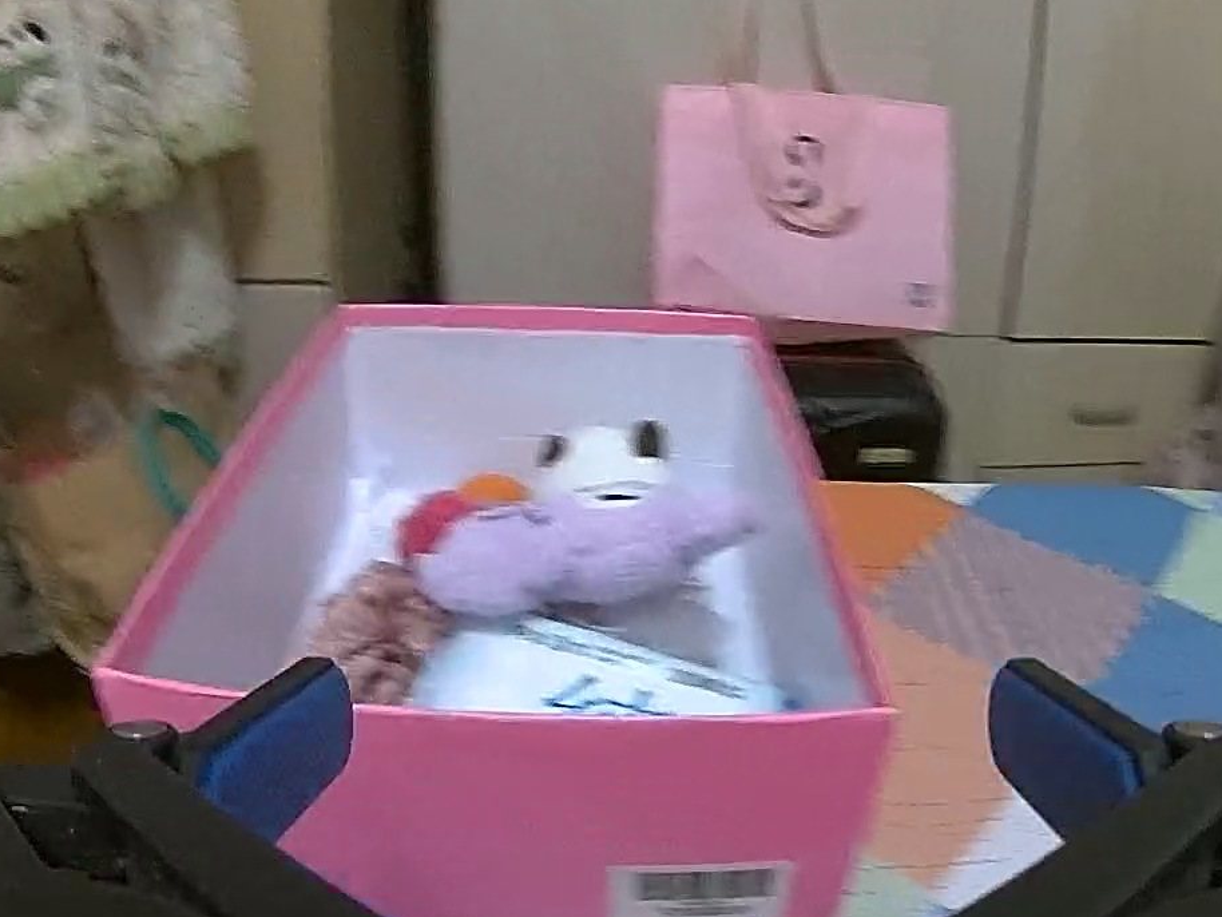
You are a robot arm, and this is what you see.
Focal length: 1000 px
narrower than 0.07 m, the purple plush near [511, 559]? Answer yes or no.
Yes
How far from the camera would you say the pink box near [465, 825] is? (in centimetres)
23.5 cm
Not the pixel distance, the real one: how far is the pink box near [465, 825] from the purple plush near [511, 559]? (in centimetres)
10.3 cm
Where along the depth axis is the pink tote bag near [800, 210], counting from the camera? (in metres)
1.014 m
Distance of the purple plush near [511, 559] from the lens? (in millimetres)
319 mm
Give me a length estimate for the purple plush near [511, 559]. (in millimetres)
112 mm
